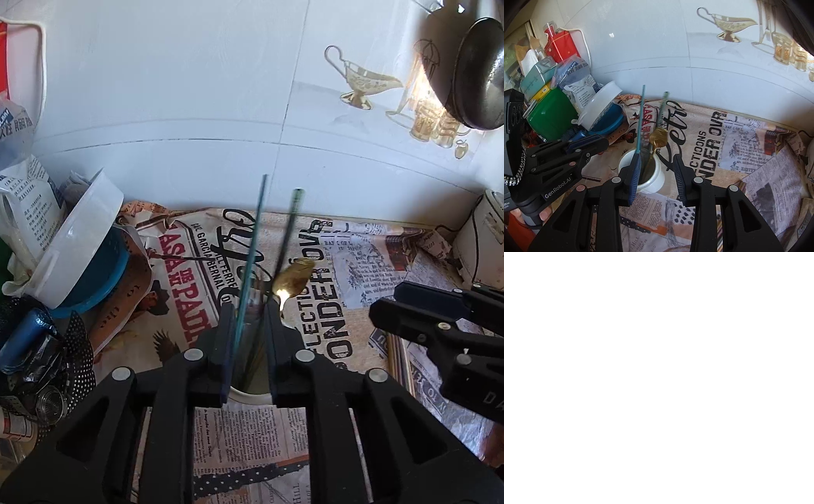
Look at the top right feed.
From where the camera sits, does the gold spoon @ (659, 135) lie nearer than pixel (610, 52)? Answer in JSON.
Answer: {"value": true}
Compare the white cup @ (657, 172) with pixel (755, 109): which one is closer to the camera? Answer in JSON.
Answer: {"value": "white cup @ (657, 172)"}
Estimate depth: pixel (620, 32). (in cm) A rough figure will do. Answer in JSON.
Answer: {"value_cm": 25}
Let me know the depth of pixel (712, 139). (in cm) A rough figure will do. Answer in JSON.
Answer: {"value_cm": 32}
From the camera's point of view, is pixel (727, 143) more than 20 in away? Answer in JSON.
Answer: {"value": false}
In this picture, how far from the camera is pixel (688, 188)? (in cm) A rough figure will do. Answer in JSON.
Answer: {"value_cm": 7}
